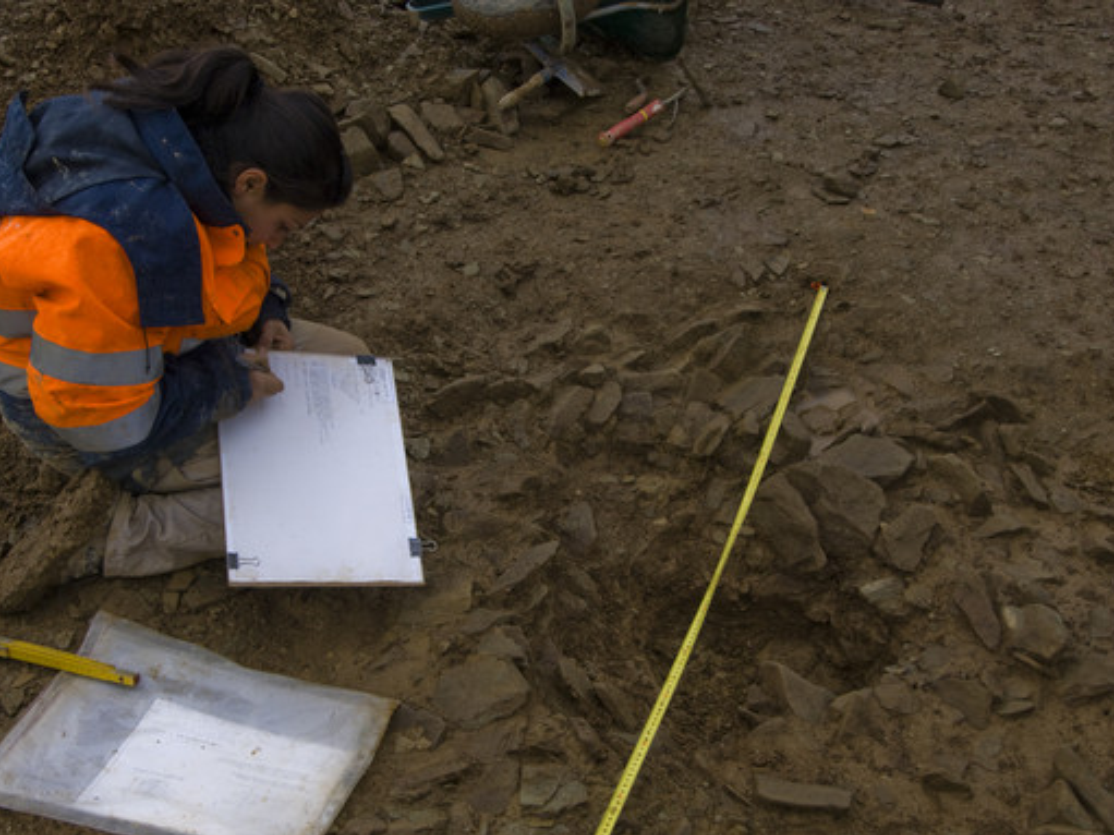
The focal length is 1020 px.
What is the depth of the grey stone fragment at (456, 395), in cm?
377.3
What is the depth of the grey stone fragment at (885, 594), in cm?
326.4
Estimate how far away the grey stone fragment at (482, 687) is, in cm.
272.5
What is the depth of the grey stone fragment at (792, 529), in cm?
342.6
